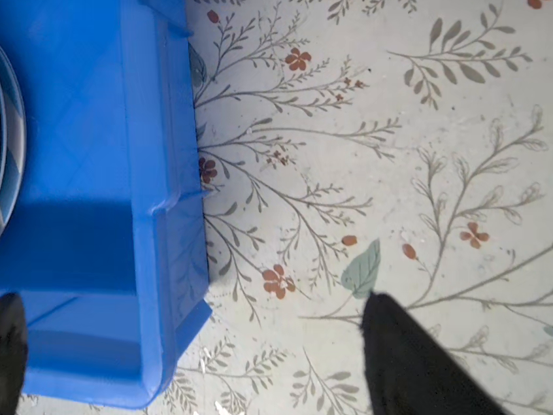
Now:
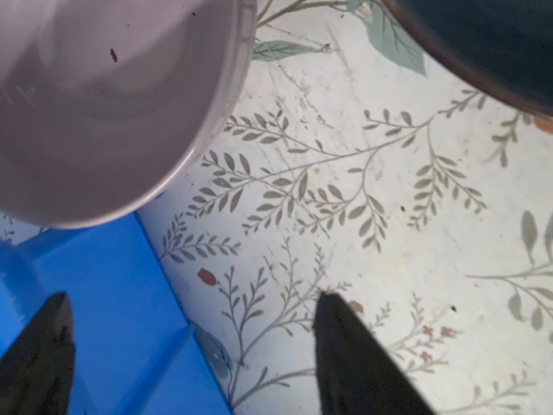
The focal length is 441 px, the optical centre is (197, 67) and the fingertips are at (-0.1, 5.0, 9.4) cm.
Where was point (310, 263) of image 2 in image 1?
[288, 21]
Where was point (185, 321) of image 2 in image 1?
[186, 39]
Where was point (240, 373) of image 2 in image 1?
[209, 85]
